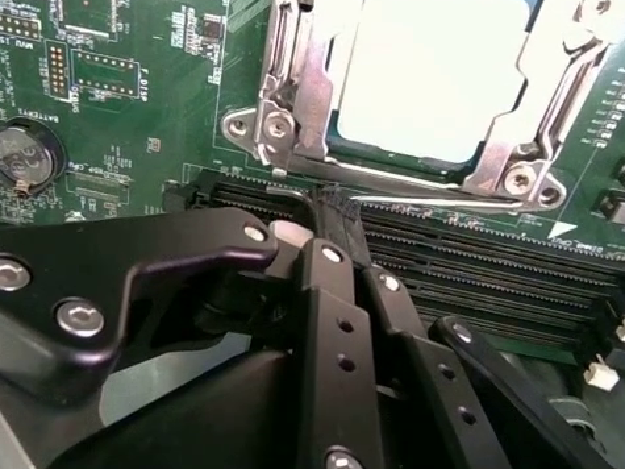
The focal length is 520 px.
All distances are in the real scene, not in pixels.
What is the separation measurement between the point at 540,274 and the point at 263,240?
0.330 feet

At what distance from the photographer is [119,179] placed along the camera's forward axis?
0.550 feet

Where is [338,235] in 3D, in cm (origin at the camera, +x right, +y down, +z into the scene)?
(0.7, 0.0, 13.9)

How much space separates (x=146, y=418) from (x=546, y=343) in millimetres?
156

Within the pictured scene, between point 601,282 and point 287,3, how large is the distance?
5.04 inches

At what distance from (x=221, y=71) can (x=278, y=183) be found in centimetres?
3.7

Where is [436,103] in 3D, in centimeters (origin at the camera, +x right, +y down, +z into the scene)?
(3.2, -3.4, 13.8)

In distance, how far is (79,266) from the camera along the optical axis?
3.21 inches

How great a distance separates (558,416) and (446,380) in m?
0.029

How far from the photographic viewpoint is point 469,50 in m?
0.131

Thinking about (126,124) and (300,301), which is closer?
(300,301)

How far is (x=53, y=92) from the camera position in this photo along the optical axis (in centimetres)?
15.3

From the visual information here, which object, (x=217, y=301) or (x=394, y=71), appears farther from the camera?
(x=394, y=71)

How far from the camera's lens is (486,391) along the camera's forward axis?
109 mm

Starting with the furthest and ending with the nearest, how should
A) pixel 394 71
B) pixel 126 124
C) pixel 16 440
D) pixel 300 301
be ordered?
pixel 126 124, pixel 394 71, pixel 300 301, pixel 16 440

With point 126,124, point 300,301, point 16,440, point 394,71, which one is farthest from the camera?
point 126,124

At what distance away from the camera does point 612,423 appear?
178 millimetres

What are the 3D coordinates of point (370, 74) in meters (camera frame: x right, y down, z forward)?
(0.015, -0.041, 0.136)

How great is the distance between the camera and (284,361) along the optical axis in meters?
0.092

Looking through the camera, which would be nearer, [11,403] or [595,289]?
[11,403]

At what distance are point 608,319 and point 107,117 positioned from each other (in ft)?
0.552

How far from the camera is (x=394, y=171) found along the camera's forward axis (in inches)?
6.20

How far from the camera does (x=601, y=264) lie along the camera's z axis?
16.6 cm
